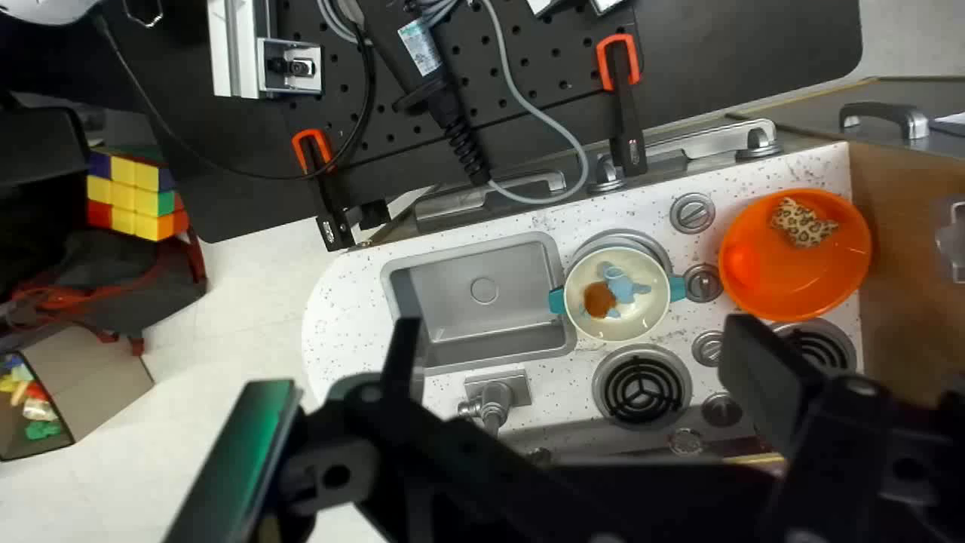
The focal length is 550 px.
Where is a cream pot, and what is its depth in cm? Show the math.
Location: (641, 317)
Opposite edges: (573, 264), (659, 323)
Apparent span = sqrt((659 - 573)**2 + (323 - 264)**2) = 104 px
Actual span ~ 12.6 cm
Depth = focal length * actual span / apparent span = 550 * 12.6 / 104 = 66.6 cm
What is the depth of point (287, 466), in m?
0.100
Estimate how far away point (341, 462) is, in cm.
10.5
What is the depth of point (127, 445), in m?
1.872
